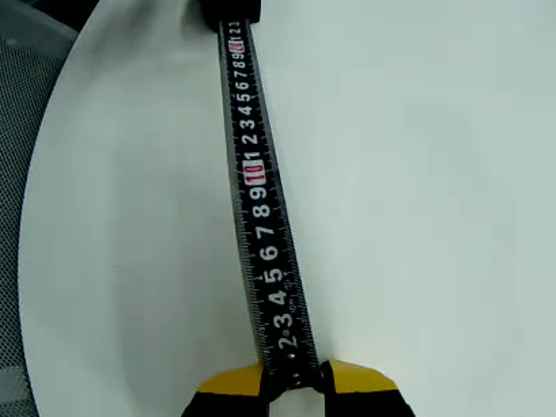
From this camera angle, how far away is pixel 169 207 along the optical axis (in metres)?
0.153

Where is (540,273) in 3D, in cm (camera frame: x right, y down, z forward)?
(15.8, 3.6, 11.7)

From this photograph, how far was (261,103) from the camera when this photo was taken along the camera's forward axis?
0.481 feet

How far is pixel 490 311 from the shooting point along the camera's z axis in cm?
11.7

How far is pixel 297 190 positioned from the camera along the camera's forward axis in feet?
0.484

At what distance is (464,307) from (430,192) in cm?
6.5

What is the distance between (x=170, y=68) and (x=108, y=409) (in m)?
0.236

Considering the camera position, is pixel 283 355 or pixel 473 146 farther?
pixel 473 146

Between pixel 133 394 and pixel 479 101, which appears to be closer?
pixel 133 394

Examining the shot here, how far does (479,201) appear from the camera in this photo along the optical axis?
0.135 meters

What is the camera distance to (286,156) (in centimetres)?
15.4

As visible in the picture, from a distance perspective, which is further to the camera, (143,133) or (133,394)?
(143,133)

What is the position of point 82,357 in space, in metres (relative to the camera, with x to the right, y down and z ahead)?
(-0.127, 0.090, 0.133)

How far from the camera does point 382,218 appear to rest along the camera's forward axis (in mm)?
139

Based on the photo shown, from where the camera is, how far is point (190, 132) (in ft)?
0.545

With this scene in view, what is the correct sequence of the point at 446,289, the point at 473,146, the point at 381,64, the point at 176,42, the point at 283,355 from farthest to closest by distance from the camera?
the point at 176,42, the point at 381,64, the point at 473,146, the point at 446,289, the point at 283,355

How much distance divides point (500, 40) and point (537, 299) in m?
0.231

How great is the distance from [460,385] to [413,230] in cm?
9.0

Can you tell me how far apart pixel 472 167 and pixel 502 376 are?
0.412ft

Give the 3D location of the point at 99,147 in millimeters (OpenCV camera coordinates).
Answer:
(-127, -45, 174)

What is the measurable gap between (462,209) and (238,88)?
0.141 m

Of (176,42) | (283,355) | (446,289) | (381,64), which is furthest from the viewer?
(176,42)

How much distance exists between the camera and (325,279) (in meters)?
0.133
